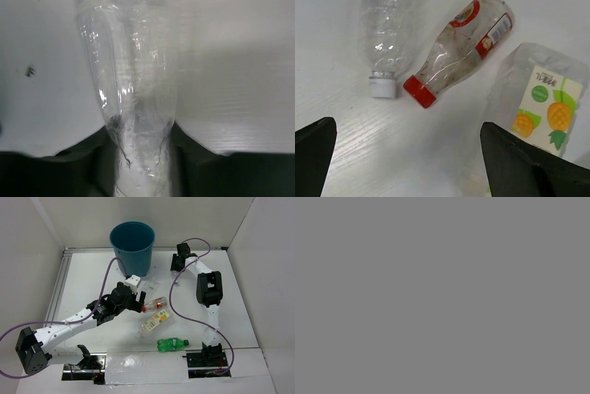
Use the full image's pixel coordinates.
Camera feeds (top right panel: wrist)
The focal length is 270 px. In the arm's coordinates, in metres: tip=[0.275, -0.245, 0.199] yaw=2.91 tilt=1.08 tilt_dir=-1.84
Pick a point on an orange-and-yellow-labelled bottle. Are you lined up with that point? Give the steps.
Orange-and-yellow-labelled bottle: pixel (537, 111)
Spot straight below the gripper: (402, 138)
Offset right in the image ~ 0.127 m
Offset up in the image ~ 0.024 m
Image right, in the arm's axes = (cos(yaw), sin(yaw)) = (cos(2.91), sin(2.91)) = (-0.973, 0.230)
Image up, in the arm's axes = (-sin(yaw), cos(yaw)) = (-0.230, -0.973)
Move = offset right * image right + offset up * image up = 0.127 * (-0.973, 0.230) + 0.024 * (-0.230, -0.973) = (-0.129, 0.006) m
Target = tip + move = (0.275, -0.245) + (-0.129, 0.006) = (0.146, -0.239) m
Distance to move = sqrt((-0.129)**2 + 0.006**2) = 0.129 m
Lined up (within 0.02 m)? 0.129 >= 0.02, so no
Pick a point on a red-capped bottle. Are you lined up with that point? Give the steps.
Red-capped bottle: pixel (462, 49)
Spot straight below the gripper: (402, 138)
Offset right in the image ~ 0.065 m
Offset up in the image ~ 0.096 m
Image right, in the arm's axes = (cos(yaw), sin(yaw)) = (cos(2.91), sin(2.91)) = (-0.973, 0.230)
Image up, in the arm's axes = (-sin(yaw), cos(yaw)) = (-0.230, -0.973)
Move = offset right * image right + offset up * image up = 0.065 * (-0.973, 0.230) + 0.096 * (-0.230, -0.973) = (-0.085, -0.078) m
Target = tip + move = (0.275, -0.245) + (-0.085, -0.078) = (0.190, -0.323) m
Distance to move = sqrt((-0.085)**2 + (-0.078)**2) = 0.115 m
Lined up (within 0.02 m)? 0.115 >= 0.02, so no
